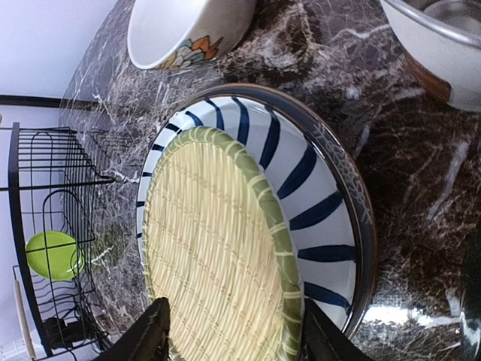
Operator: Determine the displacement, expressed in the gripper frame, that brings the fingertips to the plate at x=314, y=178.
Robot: 39 mm to the right; 35 mm up; 49 mm forward
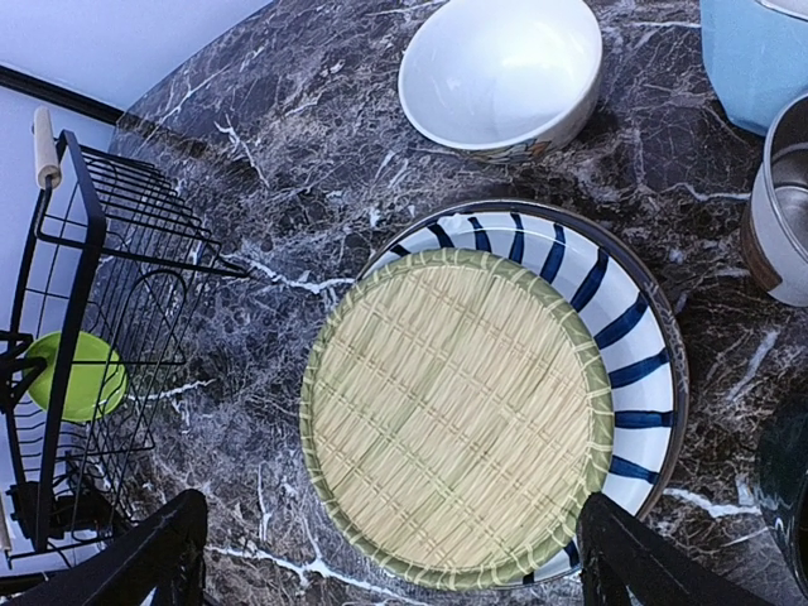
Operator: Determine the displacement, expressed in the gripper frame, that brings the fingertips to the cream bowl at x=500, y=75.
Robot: 67 mm to the right; 113 mm up; 219 mm forward
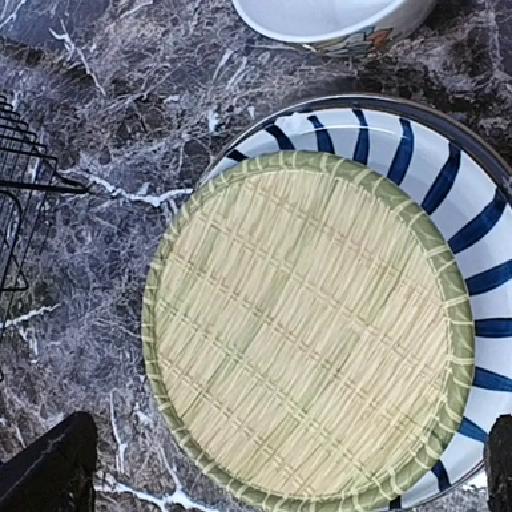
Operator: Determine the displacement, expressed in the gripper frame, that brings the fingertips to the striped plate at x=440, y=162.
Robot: 66 mm to the right; 25 mm up; 124 mm forward
